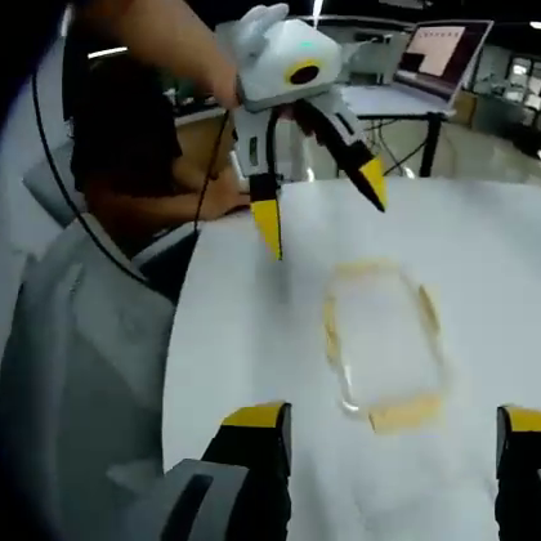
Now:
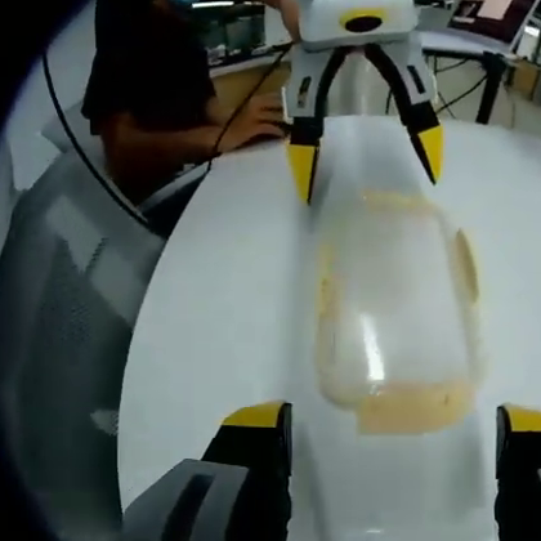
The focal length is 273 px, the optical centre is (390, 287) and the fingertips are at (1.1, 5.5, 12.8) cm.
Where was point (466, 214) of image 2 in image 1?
[420, 262]
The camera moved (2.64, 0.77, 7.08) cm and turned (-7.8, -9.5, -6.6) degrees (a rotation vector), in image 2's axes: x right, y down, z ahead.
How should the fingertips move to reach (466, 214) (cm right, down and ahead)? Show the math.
In image 1: (420, 262)
Lens distortion: too large to triangulate
Depth ≈ 25.8 cm
Right of the camera ≈ 7.6 cm
Down from the camera ≈ -7.3 cm
Offset = (right, down, depth) - fingertips = (7.6, -7.3, 25.8) - (1.1, 5.5, 12.8) = (6.5, -12.8, 13.0) cm
If I closed now, would that point be between the fingertips? no
